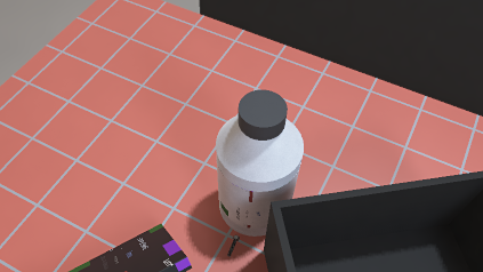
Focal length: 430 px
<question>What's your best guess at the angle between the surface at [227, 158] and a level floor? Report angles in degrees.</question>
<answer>56 deg.</answer>
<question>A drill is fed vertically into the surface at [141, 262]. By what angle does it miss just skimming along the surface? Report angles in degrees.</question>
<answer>50 deg.</answer>
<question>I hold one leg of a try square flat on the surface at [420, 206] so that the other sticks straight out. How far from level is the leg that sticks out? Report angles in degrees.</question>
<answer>0 deg.</answer>
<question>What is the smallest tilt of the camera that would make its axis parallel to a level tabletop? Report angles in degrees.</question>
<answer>53 deg.</answer>
